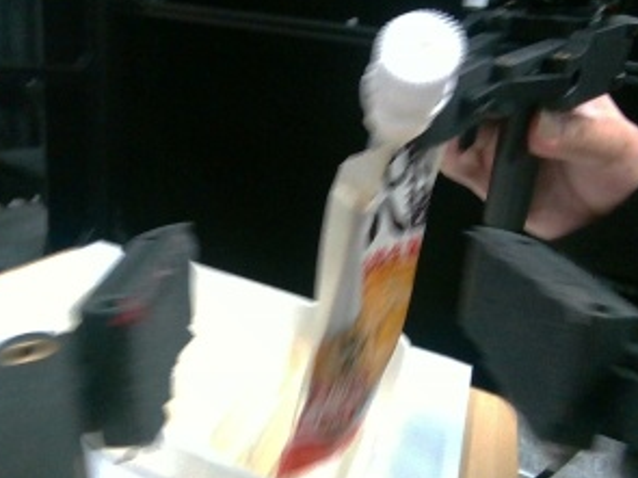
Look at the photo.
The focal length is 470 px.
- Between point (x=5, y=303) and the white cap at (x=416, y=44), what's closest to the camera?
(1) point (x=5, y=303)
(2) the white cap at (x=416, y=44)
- (2) the white cap at (x=416, y=44)
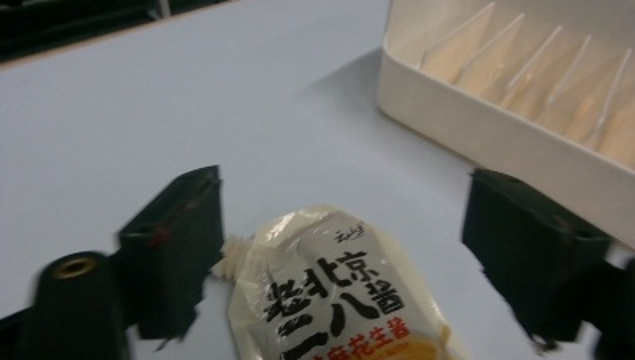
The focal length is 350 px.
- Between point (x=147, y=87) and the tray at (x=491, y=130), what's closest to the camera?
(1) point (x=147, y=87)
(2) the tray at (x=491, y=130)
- (2) the tray at (x=491, y=130)
